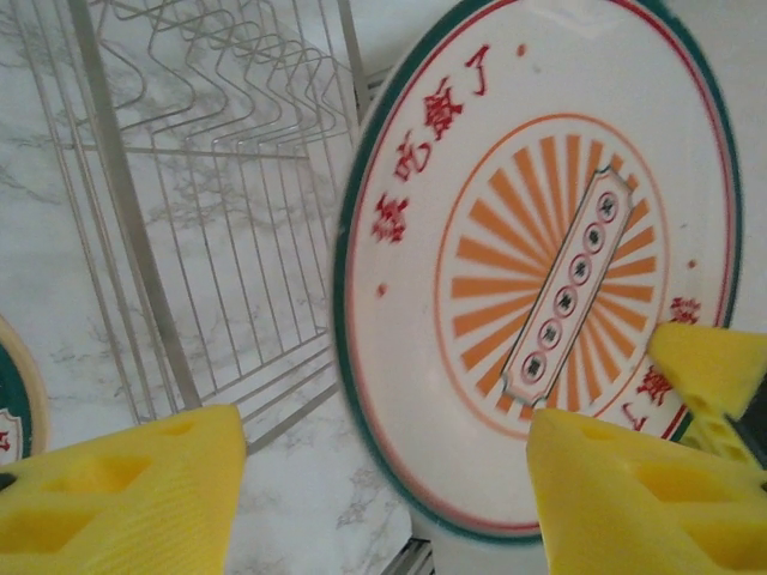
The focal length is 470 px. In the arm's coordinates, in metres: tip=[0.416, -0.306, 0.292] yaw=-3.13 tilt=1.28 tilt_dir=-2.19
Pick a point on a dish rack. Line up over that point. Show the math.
Dish rack: at (216, 180)
Where the gripper would land: left of the image
Offset right in the image ≈ 0.169 m
Offset up in the image ≈ 0.242 m
Image right, in the arm's axes = (cos(yaw), sin(yaw)) = (cos(-3.13), sin(-3.13)) = (-1.000, -0.012)
Image up, in the arm's axes = (-sin(yaw), cos(yaw)) = (0.012, -1.000)
Move = offset right × image right + offset up × image up = 0.169 × (-1.000, -0.012) + 0.242 × (0.012, -1.000) = (-0.166, -0.244) m
Goal = tip + move = (0.416, -0.306) + (-0.166, -0.244) = (0.250, -0.550) m
Length of the move = √((-0.166)² + (-0.244)²) = 0.295 m
Lined up to begin with (within 0.02 m)? 0.295 ≥ 0.02, so no
